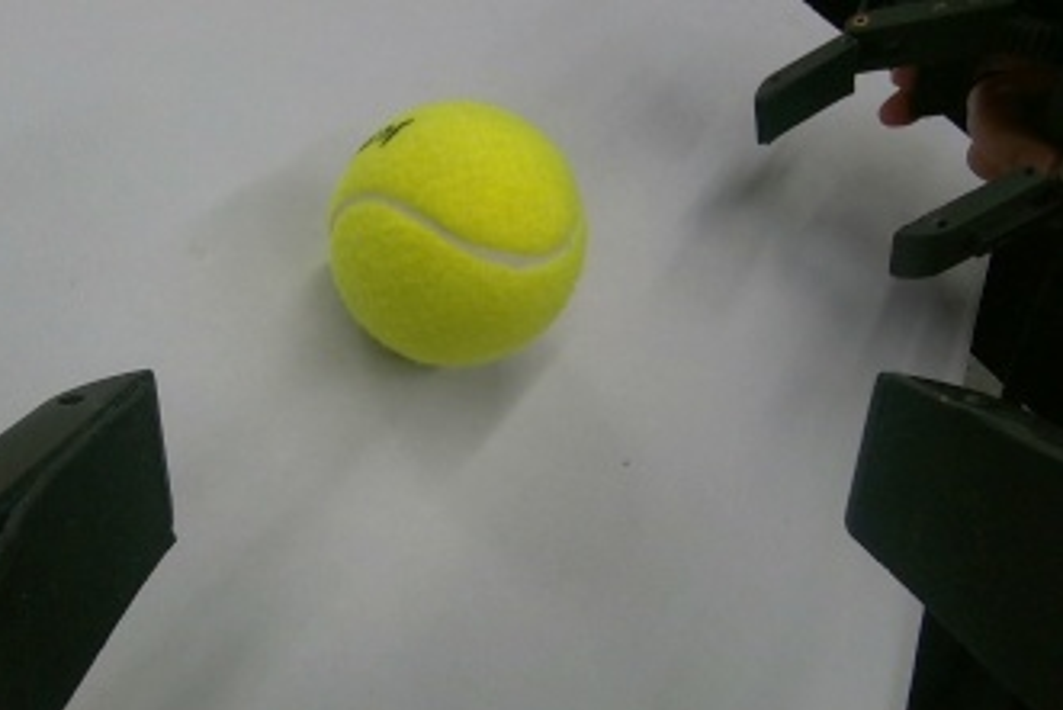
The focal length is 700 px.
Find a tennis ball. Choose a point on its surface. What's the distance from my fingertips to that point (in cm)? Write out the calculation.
Where the fingertips would meet: pixel (493, 432), depth ≈ 11.4 cm
Tennis ball: pixel (460, 229), depth ≈ 15.2 cm
Ahead = object depth − fingertip depth = 15.2 − 11.4 = 3.8 cm
Right of the fingertips ≈ -0.4 cm
Down from the fingertips ≈ -4.2 cm
Straight-line distance = √(ahead² + right² + down²) = √(3.8² + (-0.4)² + (-4.2)²) = 5.7 cm
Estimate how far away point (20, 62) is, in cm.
20.0
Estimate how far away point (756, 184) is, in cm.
30.9
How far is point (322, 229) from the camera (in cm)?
21.3
